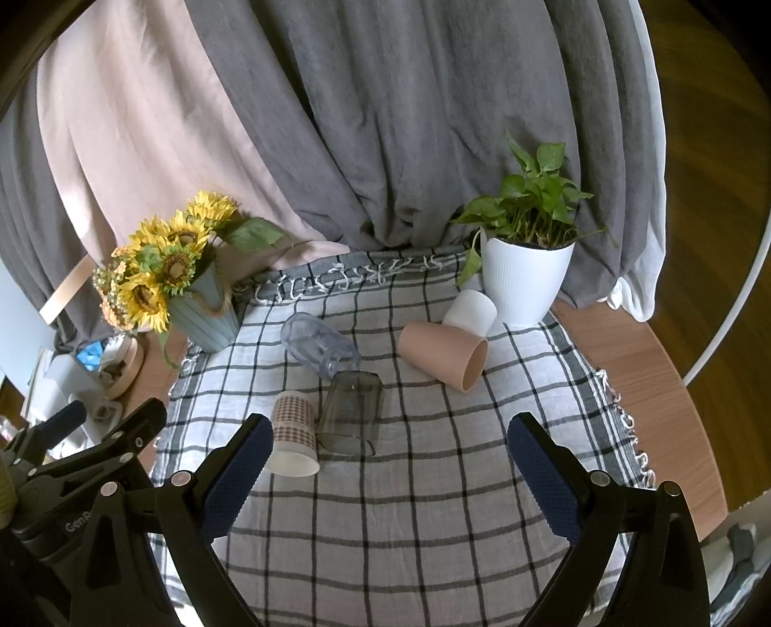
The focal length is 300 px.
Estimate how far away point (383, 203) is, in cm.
48.8
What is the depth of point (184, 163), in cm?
37.5
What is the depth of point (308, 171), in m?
0.416
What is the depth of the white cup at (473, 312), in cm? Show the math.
Physical size ≈ 6.8 cm
Edges: (451, 304), (495, 320)
Apparent size = √((495 − 451)² + (320 − 304)²) = 47 px
Depth = focal length × physical size / apparent size = 300 × 6.8 / 47 = 43.4 cm
